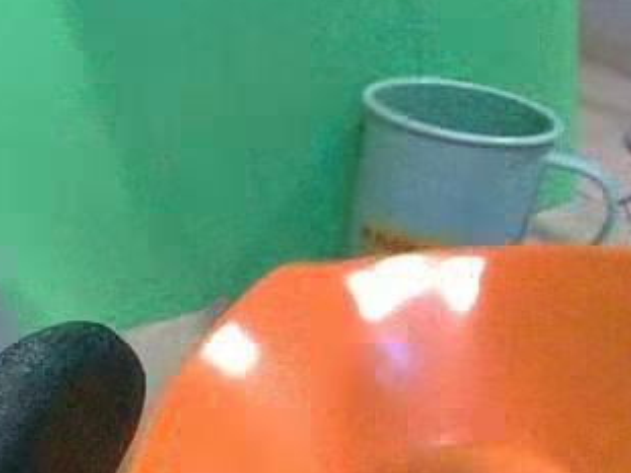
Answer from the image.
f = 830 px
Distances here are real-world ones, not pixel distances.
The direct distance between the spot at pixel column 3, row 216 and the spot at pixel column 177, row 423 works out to 17 cm.
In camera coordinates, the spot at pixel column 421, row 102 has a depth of 38 cm.
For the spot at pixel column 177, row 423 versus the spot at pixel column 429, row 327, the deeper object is the spot at pixel column 429, row 327.
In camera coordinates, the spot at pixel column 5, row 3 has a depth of 33 cm.
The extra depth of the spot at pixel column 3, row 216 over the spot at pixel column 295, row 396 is 9 cm.
